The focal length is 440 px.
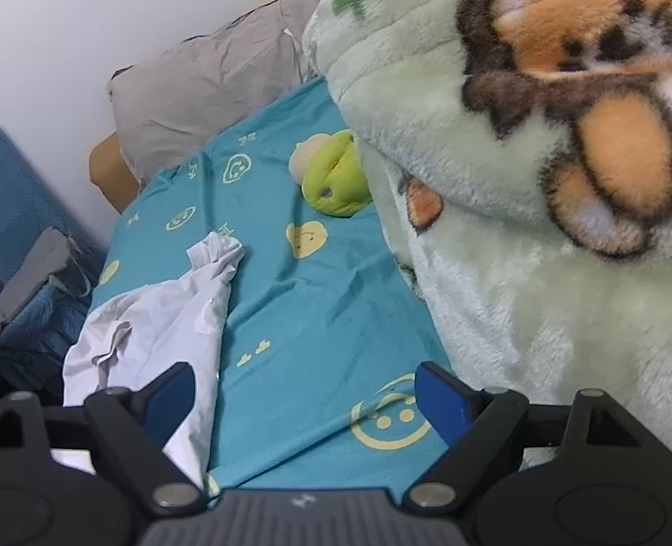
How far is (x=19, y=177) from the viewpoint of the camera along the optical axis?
1.129 m

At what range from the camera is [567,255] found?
0.161 meters

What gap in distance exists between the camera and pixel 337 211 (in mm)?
582

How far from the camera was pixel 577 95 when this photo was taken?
0.138 meters

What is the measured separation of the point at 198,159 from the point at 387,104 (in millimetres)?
850

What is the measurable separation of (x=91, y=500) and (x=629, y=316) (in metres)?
0.158

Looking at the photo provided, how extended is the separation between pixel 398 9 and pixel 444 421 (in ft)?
0.728

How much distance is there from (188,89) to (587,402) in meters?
1.123

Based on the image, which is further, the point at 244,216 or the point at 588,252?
the point at 244,216

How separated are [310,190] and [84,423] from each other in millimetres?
532

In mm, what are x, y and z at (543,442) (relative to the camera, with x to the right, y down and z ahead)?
(48, 39, 88)

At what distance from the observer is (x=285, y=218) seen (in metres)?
0.634

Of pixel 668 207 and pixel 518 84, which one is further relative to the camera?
pixel 518 84

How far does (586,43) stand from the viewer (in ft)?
0.491

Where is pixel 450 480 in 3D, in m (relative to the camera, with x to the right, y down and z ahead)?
(0.018, 0.033, 0.062)

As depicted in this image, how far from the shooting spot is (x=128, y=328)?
1.899 feet

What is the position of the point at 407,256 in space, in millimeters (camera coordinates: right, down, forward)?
(60, -14, 370)

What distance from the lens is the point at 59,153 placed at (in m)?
1.166

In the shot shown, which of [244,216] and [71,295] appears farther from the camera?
[71,295]

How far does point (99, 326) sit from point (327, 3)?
1.881ft

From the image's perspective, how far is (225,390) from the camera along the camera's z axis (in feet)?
1.446

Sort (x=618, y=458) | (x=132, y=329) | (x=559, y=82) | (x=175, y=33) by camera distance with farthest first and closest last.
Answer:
(x=175, y=33) > (x=132, y=329) > (x=559, y=82) > (x=618, y=458)

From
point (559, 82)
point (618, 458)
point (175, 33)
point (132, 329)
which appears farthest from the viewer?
point (175, 33)
